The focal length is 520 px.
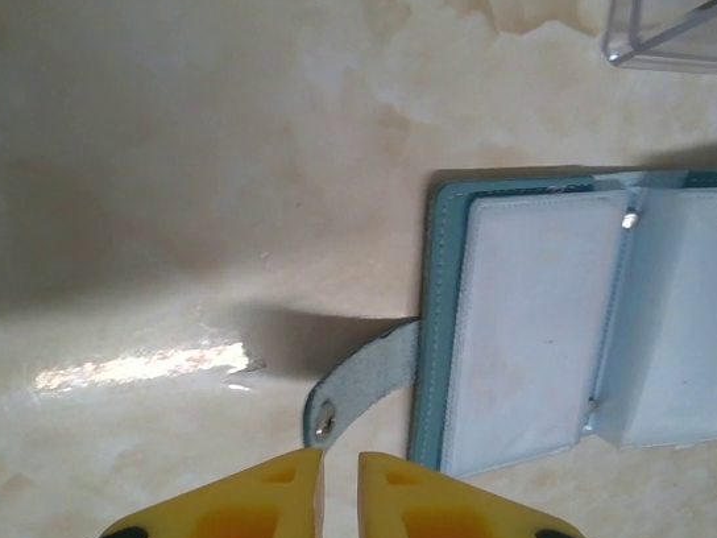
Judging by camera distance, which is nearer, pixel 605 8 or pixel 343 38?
pixel 343 38

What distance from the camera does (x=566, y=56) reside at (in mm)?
151

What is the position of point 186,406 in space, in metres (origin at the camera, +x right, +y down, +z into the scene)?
(-0.046, 0.037, 0.135)

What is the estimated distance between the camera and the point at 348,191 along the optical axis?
136mm

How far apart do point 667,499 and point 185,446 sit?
0.791ft

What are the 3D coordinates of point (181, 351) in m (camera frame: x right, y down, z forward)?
(-0.045, 0.021, 0.129)

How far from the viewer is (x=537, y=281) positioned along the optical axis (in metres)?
0.161

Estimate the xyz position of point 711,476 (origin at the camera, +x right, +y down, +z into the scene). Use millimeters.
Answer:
(181, 106, 267)

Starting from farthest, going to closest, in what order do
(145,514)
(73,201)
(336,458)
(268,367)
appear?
(336,458)
(268,367)
(73,201)
(145,514)

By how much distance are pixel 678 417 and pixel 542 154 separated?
11.4cm

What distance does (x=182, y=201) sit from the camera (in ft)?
0.390

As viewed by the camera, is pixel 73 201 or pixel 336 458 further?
pixel 336 458

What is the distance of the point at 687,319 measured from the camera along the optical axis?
0.589 ft

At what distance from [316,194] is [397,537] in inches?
3.47

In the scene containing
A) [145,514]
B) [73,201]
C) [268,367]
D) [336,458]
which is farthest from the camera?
[336,458]

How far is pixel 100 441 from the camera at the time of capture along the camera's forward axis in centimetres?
12.8

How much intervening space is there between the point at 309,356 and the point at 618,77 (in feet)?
0.412

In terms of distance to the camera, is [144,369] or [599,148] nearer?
[144,369]

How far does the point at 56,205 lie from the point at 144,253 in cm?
2.1

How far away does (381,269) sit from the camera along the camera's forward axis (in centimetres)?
14.7

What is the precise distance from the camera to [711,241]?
0.172 metres

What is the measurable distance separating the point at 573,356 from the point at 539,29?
4.07 inches

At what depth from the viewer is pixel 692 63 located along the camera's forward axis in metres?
0.172
